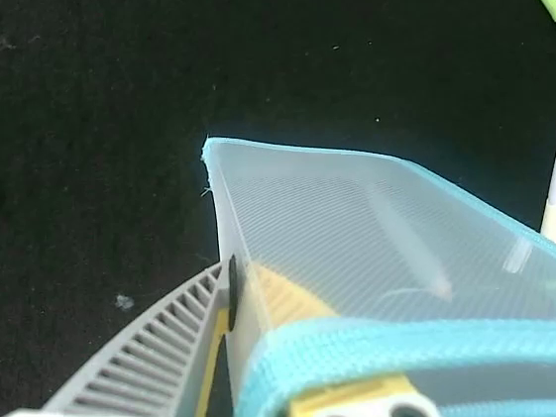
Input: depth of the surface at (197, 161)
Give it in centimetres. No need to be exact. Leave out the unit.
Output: 32
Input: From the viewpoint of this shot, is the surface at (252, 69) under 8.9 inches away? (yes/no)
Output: no
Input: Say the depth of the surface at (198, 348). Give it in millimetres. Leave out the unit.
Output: 101
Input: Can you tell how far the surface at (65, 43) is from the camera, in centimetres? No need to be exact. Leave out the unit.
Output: 34
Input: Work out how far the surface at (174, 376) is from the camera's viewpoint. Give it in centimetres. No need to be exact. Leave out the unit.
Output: 9
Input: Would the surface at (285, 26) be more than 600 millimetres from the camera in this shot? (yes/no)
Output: no
